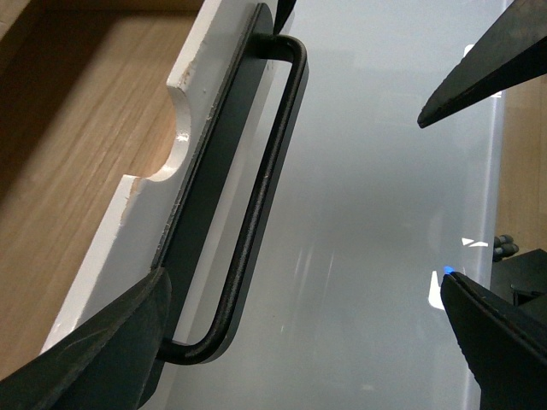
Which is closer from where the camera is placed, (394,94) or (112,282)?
(112,282)

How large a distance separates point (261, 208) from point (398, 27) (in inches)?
14.46

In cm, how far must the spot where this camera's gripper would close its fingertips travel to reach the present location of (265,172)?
5.5

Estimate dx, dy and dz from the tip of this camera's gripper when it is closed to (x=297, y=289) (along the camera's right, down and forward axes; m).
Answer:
(0.013, 0.048, 0.195)

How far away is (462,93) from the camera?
0.12 metres

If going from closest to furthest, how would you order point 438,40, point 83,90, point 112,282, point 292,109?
point 112,282, point 292,109, point 83,90, point 438,40

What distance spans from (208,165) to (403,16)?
0.38m

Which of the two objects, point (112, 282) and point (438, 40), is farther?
point (438, 40)

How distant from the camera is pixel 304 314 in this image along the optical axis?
28.7cm

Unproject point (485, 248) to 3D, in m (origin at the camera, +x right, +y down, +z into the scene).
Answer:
(0.173, 0.032, 0.275)

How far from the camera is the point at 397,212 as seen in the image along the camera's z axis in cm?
30.6

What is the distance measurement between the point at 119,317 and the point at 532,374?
8.8 cm

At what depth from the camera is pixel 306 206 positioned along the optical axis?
1.076ft

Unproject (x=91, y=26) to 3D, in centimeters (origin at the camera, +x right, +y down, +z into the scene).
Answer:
(-15.6, -15.7, 29.0)

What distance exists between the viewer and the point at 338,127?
357 millimetres

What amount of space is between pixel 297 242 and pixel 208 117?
0.19 meters

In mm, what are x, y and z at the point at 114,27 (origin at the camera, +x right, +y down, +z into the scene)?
(-134, -153, 284)

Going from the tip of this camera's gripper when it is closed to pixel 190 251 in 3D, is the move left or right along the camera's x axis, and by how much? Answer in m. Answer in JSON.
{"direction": "left", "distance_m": 0.042}

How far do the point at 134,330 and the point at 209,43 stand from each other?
11.5 centimetres

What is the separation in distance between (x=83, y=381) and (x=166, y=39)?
0.27 meters

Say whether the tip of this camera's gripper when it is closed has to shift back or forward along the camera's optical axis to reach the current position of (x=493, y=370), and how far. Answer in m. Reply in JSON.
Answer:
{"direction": "back", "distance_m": 0.022}

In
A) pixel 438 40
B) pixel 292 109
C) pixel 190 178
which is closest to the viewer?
pixel 190 178

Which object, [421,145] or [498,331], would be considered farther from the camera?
[421,145]

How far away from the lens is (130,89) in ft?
0.82

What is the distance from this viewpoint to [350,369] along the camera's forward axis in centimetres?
26.2

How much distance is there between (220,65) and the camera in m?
0.15

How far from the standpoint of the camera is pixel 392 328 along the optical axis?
26.7cm
